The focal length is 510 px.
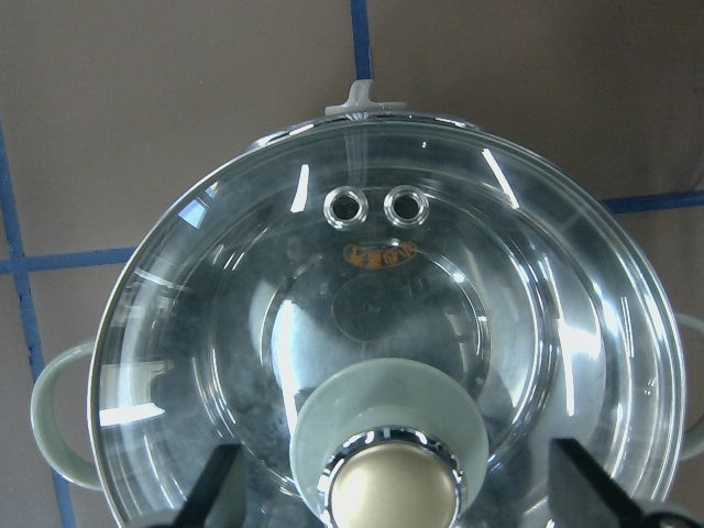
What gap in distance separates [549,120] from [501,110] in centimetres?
3.1

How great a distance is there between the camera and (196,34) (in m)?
0.32

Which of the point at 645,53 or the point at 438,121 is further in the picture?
the point at 645,53

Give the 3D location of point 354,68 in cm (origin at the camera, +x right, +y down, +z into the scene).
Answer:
(-0.3, -12.0, 31.7)

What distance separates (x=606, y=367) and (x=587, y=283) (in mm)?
39

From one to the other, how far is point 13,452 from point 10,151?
0.21 m

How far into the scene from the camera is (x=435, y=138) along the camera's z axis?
19.7cm

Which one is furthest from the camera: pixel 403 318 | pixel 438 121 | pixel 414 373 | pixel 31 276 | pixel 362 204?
pixel 31 276

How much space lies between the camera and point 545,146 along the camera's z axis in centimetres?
32.4

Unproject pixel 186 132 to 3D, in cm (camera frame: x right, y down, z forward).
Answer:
(-11.0, -8.2, 32.4)

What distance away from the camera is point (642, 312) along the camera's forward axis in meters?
0.20

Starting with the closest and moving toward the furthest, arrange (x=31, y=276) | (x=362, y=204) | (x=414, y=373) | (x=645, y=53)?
(x=414, y=373) → (x=362, y=204) → (x=645, y=53) → (x=31, y=276)

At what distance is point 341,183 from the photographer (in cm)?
22.2

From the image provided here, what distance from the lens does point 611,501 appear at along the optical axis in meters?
0.11

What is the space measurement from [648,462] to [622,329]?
5.7 centimetres

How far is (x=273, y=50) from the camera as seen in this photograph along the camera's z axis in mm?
316

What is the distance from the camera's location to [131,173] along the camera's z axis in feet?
1.08

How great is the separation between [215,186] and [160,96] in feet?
0.52

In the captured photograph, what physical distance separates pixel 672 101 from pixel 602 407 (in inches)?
8.23

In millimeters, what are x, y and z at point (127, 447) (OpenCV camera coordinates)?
(-99, 80, 218)

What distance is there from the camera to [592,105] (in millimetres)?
319

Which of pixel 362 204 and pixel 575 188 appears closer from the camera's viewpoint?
pixel 575 188
